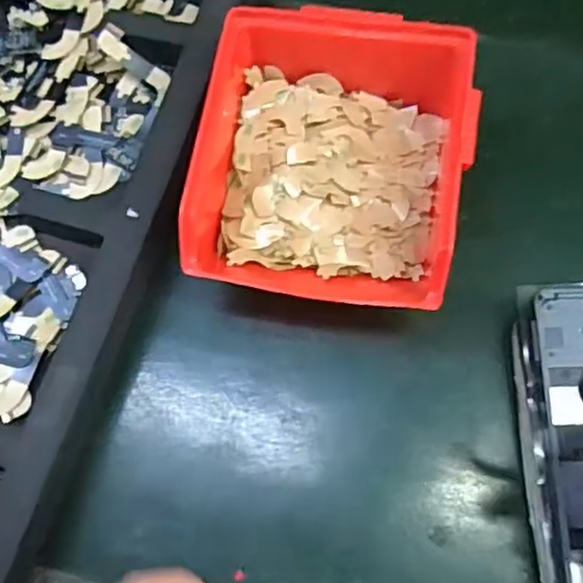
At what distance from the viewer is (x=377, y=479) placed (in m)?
0.320

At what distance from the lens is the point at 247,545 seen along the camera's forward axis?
31.3cm

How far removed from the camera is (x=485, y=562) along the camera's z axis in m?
0.305

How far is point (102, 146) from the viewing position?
369mm

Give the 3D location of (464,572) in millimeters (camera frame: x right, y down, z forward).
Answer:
(77, 126, 305)

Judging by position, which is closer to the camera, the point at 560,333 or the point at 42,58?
the point at 560,333

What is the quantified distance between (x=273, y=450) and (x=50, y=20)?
0.277 meters

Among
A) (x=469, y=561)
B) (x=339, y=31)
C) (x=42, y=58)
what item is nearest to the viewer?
(x=469, y=561)

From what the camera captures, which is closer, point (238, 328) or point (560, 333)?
point (560, 333)

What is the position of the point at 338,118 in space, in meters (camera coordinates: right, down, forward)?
(0.024, -0.091, 0.359)

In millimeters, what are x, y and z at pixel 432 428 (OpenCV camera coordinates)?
(67, 65, 325)

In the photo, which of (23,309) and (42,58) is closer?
(23,309)

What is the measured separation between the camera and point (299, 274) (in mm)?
338

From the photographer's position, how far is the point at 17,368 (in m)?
0.326

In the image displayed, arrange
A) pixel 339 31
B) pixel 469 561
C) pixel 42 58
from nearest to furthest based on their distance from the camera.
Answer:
pixel 469 561 < pixel 339 31 < pixel 42 58

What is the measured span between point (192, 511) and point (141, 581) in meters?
0.050

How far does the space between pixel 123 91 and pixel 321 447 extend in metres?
0.223

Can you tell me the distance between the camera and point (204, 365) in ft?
1.103

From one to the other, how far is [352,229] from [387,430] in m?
0.101

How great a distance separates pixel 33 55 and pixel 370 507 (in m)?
0.307

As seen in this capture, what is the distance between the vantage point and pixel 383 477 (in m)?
0.320

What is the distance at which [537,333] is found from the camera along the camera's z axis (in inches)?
12.14

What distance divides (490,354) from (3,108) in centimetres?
29.0
